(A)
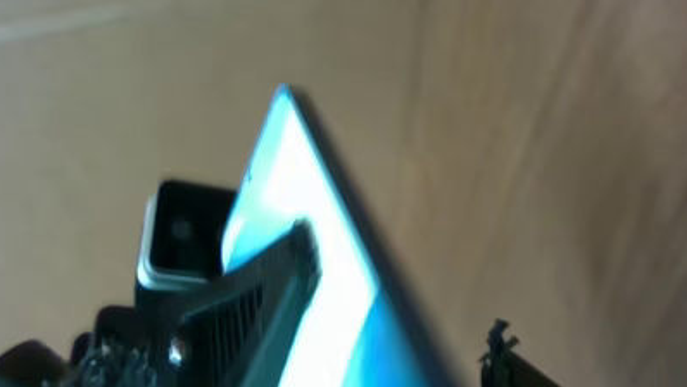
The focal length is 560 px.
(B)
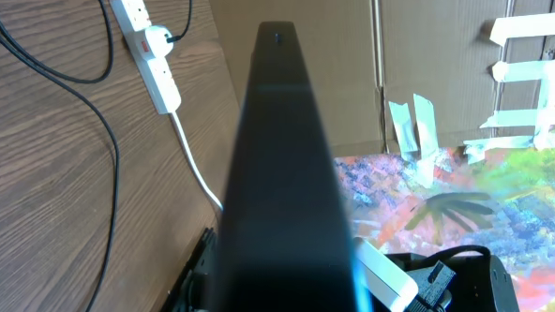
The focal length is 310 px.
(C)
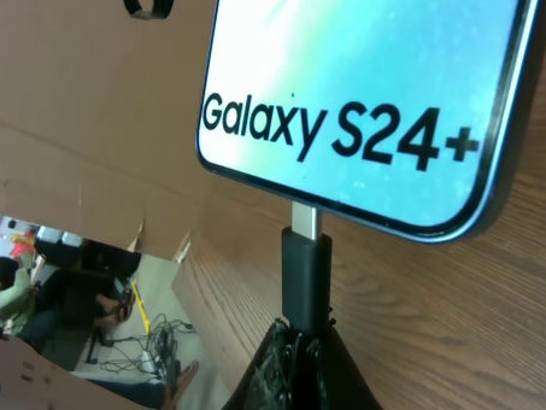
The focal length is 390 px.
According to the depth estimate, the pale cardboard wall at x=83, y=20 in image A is 39.2 cm from the camera.
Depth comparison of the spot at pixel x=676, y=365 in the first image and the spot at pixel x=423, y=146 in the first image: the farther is the spot at pixel x=423, y=146 in the first image.
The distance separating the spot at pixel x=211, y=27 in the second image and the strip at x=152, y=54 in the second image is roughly 39.2 cm.
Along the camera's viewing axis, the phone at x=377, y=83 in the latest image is 6.0 cm out.
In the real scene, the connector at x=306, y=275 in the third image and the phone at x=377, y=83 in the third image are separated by 4.3 cm, point to point.
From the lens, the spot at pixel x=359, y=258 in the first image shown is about 11.6 cm away.
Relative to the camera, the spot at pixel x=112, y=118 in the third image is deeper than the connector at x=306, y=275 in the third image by 67.4 cm.
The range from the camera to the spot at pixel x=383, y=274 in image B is 16.7 cm.
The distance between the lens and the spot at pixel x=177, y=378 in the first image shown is 16.7 cm.
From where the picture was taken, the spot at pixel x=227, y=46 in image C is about 9.1 cm away.
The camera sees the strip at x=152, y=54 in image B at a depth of 50.7 cm.
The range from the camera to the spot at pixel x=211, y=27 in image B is 85.0 cm.
